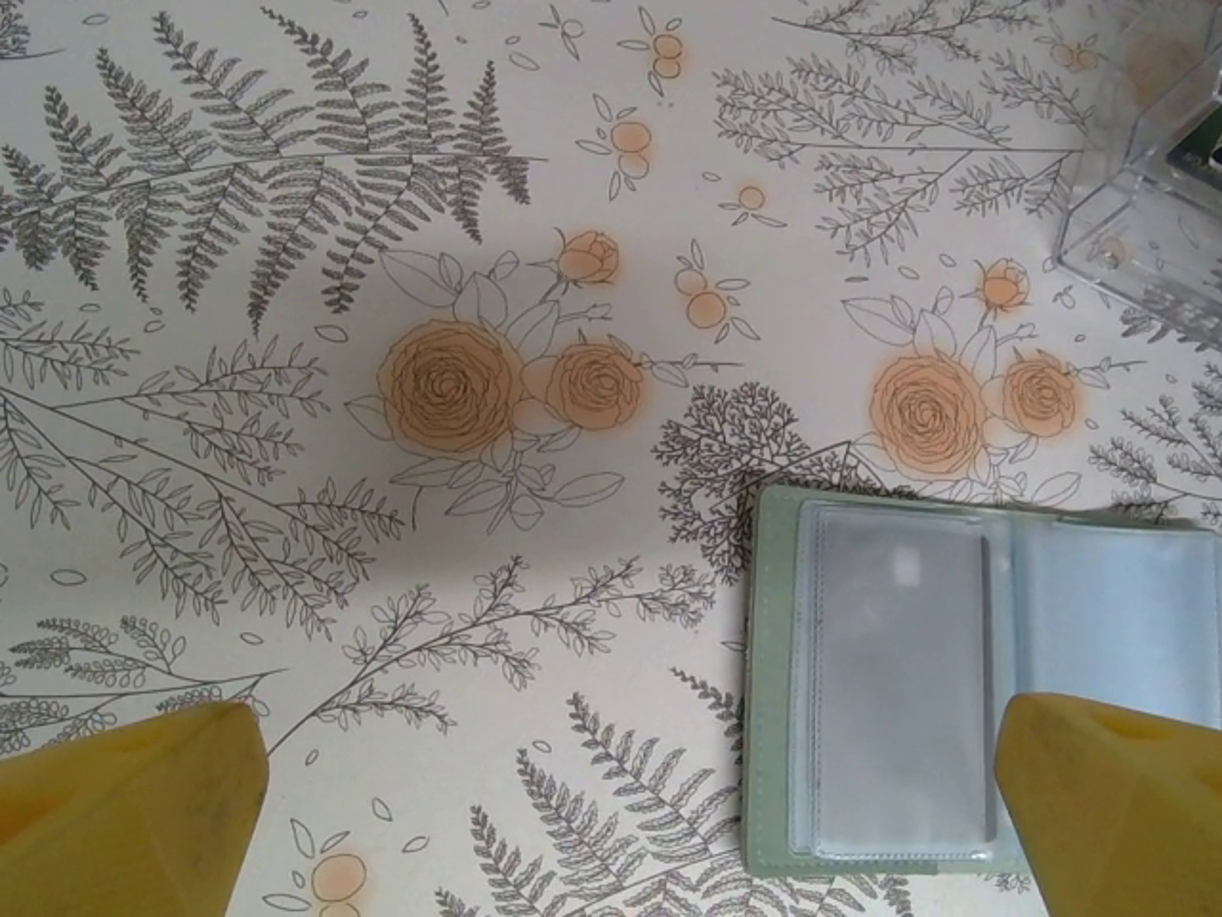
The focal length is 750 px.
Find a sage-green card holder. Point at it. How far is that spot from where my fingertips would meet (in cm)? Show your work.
Where the fingertips would meet: at (631, 732), depth ~ 9.4 cm
Sage-green card holder: at (905, 616), depth ~ 21.2 cm
Forward = object depth - fingertip depth = 21.2 - 9.4 = 11.8 cm
Right of the fingertips ~ 8.1 cm
Down from the fingertips ~ 1.0 cm
Total distance = sqrt(forward**2 + right**2 + down**2) = sqrt(11.8**2 + 8.1**2 + 1.0**2) = 14.3 cm
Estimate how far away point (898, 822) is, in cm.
20.2
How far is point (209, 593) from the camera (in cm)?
19.0
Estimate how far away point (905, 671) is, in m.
0.21
